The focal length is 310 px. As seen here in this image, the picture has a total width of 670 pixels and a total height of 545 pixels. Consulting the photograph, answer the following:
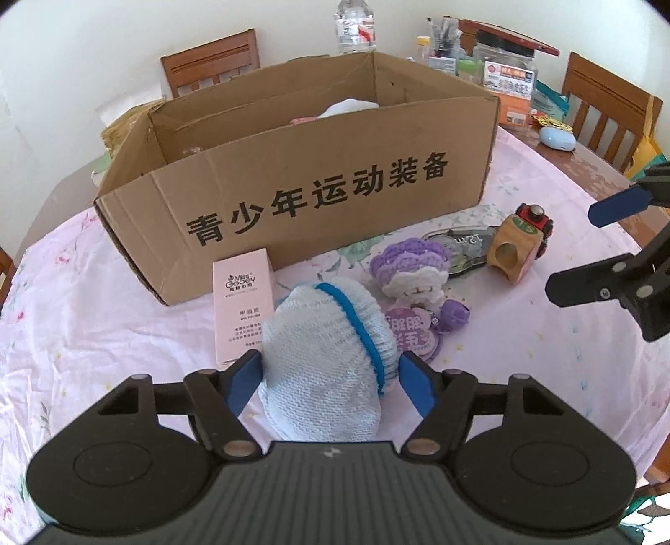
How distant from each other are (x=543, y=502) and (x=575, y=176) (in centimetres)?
40.9

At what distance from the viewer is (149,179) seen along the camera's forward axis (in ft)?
0.477

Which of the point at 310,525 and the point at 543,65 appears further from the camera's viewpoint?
the point at 543,65

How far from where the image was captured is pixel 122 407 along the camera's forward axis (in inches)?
2.74

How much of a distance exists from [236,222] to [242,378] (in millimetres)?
111

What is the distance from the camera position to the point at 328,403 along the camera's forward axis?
12.7cm

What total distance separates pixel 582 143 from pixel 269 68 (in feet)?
3.379

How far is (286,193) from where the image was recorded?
187 millimetres

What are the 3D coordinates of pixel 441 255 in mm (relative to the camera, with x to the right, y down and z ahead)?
(66, -16, 180)

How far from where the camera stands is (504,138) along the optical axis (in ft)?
1.118

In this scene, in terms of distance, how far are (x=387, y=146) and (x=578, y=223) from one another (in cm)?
21.6

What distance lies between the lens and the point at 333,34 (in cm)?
103.0

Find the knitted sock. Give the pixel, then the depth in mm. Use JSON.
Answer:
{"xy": [322, 356], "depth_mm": 131}

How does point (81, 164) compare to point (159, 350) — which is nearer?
point (159, 350)

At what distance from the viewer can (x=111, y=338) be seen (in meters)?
0.204

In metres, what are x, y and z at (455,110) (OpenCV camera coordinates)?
(0.085, -0.117, 0.179)

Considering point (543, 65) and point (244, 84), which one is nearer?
point (244, 84)

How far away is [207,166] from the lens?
15.5cm
